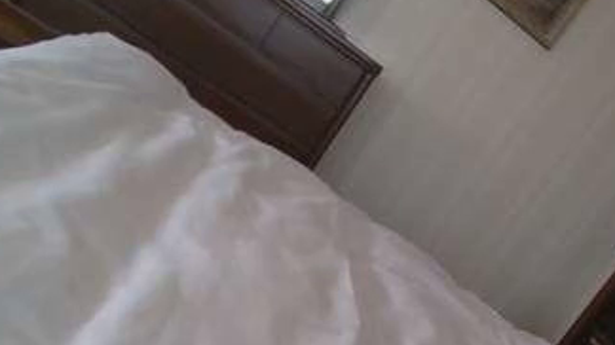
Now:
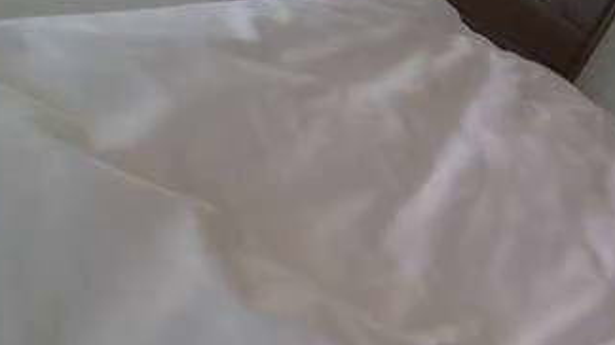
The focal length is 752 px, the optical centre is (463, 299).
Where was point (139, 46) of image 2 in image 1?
out of view
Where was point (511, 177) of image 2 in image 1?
[211, 300]
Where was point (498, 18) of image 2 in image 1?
[241, 87]
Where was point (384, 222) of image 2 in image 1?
out of view
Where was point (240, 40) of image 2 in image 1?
out of view
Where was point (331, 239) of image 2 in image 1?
out of view
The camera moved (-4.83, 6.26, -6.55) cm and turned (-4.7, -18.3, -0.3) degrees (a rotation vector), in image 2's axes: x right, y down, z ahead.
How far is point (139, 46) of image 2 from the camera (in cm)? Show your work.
In image 1: out of view, so can't triangulate
Estimated depth ≈ 44.9 cm
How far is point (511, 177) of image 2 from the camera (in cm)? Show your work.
In image 1: (211, 300)
Lens distortion: small
Corrected for the turn = (211, 300) rotated by (4.7, 18.3, 0.3) degrees = (460, 239)
Shift in y = 239 − 177 = 62 px
Pixels from centre = 239 − 299 = -60 px
Depth = (focal length × move down − pixels from centre × move ahead) ÷ shift = (752 × 6.26 − (-60) × (-6.55)) ÷ 62 = (4707.52 − 393) ÷ 62 = 4314.52 ÷ 62 = 69.6 cm
